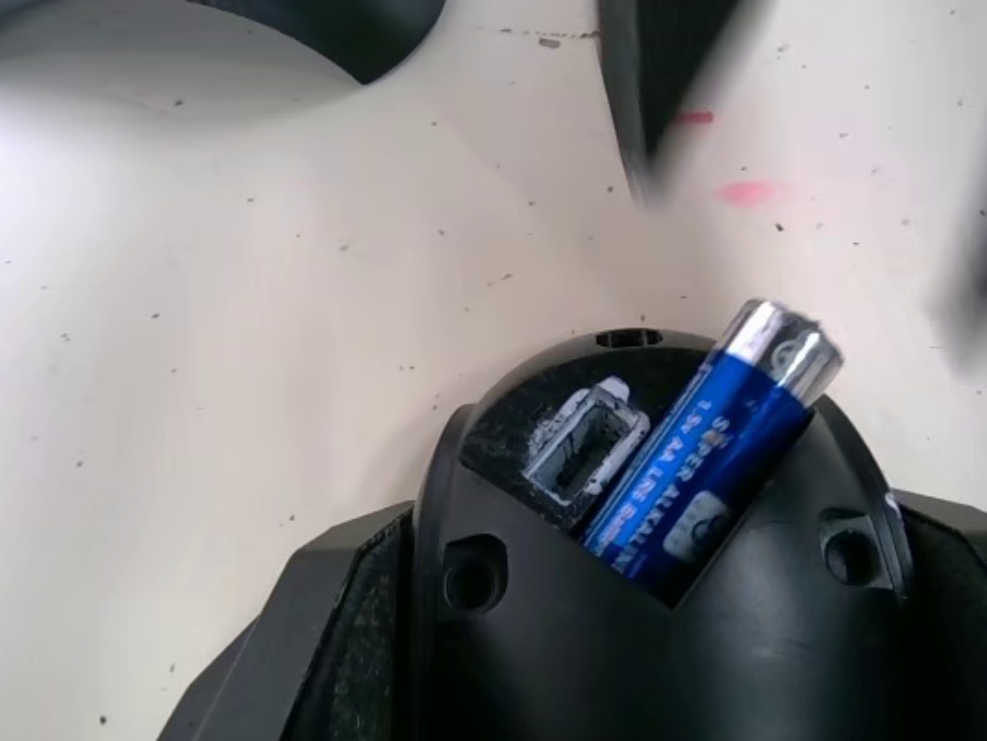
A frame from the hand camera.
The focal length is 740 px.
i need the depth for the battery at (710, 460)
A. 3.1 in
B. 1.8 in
A. 3.1 in
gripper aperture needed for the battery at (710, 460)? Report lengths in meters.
0.012 m.
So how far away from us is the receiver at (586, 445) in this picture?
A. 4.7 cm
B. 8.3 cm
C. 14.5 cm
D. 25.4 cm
B. 8.3 cm
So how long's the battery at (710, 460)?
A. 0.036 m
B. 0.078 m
A. 0.036 m
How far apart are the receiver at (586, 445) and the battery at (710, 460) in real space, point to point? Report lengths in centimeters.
1.4 cm.
